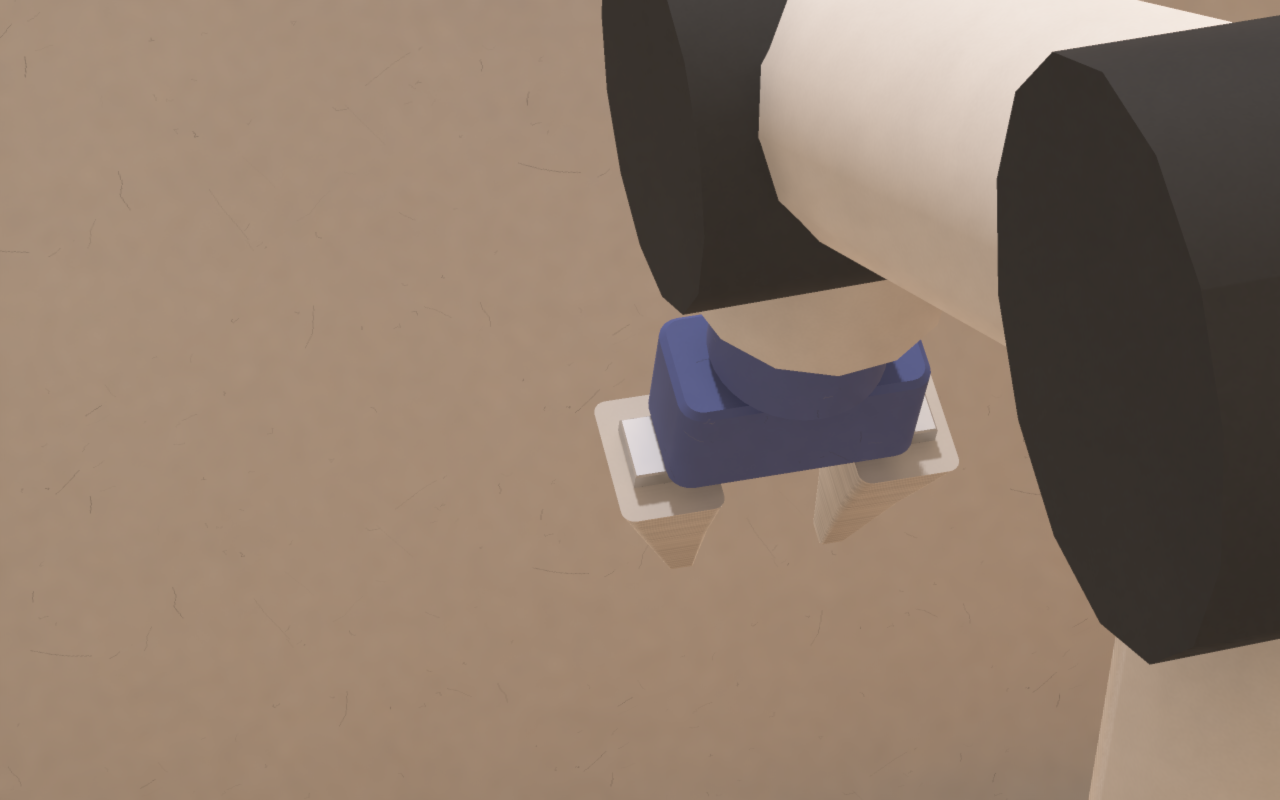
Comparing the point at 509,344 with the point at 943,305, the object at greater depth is the point at 509,344.
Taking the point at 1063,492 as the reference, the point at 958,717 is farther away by 0.767 metres.
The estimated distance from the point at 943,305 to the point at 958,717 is 0.648 metres.
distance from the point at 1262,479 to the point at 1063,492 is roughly 0.069 metres
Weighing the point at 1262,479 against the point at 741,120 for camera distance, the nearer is the point at 1262,479.
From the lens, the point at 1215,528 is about 0.464 metres away.
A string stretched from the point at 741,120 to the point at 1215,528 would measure 0.297 metres.
